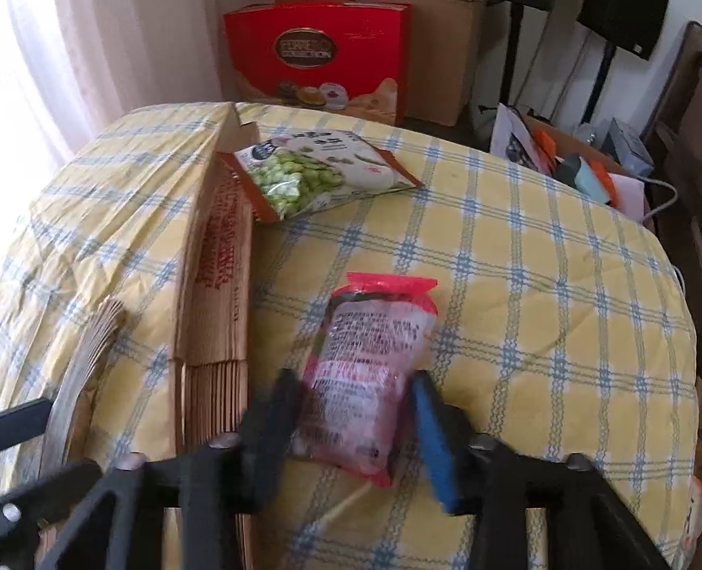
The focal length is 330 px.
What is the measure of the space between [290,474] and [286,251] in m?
0.106

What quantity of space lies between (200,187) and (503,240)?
165 millimetres

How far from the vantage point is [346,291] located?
5.62 inches

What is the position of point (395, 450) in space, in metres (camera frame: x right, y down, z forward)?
(0.016, 0.061, 0.111)

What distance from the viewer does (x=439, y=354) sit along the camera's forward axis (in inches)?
5.24

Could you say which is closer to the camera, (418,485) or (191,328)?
(418,485)

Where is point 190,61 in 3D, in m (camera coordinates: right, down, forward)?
(-0.249, -0.350, 0.381)

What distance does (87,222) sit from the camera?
18.9 centimetres

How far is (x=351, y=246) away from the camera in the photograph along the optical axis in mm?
167

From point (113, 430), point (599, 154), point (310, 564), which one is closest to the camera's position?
point (310, 564)

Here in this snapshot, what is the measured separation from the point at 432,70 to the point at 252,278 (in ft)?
1.798

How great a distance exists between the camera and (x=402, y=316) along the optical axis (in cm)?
12.5

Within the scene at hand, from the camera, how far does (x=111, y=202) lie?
19.9 cm

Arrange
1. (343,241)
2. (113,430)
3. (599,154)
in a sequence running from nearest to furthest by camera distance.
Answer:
(113,430), (343,241), (599,154)

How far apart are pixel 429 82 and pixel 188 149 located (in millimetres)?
471

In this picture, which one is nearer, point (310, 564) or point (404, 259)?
point (310, 564)

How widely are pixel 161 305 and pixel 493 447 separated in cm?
15.7

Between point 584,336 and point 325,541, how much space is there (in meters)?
0.150

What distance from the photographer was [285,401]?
0.096 metres

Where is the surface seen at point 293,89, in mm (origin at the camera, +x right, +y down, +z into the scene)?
(-106, -359, 522)

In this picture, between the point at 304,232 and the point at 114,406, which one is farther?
the point at 304,232

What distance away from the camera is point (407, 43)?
42.5 cm

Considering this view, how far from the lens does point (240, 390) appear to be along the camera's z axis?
0.115 m
